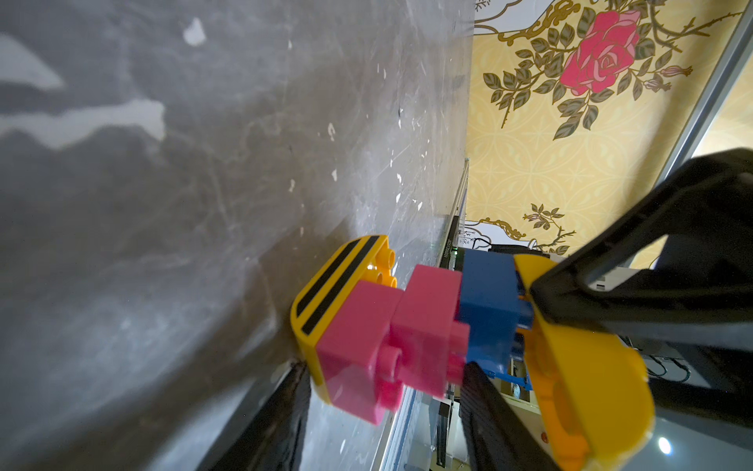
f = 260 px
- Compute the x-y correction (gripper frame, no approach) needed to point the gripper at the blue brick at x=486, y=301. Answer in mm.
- To line the gripper up with the blue brick at x=486, y=301 in its own frame, it should move 37 mm right and 26 mm up.
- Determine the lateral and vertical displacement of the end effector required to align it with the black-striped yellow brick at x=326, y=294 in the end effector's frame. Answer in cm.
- It's 1.9 cm left and 2.4 cm up in the gripper's frame.
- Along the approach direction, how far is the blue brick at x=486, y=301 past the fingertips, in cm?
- Approximately 0.8 cm.
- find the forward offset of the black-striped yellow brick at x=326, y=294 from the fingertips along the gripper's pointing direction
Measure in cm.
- Estimated 1.4 cm.
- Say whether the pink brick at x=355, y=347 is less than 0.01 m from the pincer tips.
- No.
